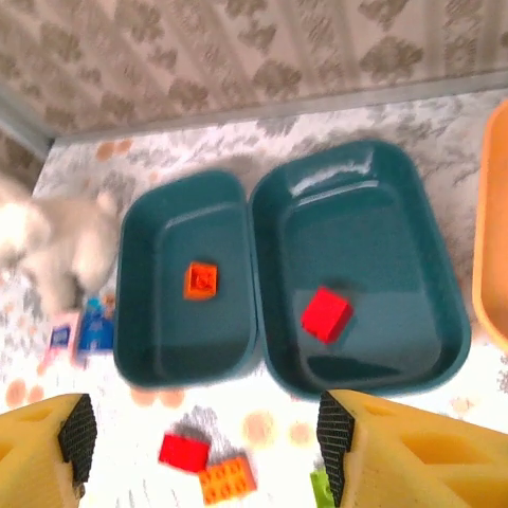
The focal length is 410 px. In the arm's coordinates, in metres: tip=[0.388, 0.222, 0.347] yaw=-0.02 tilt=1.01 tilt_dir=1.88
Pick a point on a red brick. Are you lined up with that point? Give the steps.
Red brick: at (326, 314)
Spot straight below the gripper: (378, 454)
Gap right in the picture: about -0.018 m
Gap up in the picture: about 0.119 m
Picture right, in the arm's axes = (cos(yaw), sin(yaw)) = (cos(-0.02), sin(-0.02)) = (1.000, -0.020)
Picture up, in the arm's axes = (-sin(yaw), cos(yaw)) = (0.020, 1.000)
Move = gap right * picture right + gap up * picture up = -0.018 * (1.000, -0.020) + 0.119 * (0.020, 1.000) = (-0.016, 0.119) m
New position = tip + move = (0.388, 0.222) + (-0.016, 0.119) = (0.372, 0.341) m
Length of the move = sqrt((-0.016)^2 + 0.119^2) = 0.120 m
Lined up (within 0.02 m)? 0.120 >= 0.02, so no
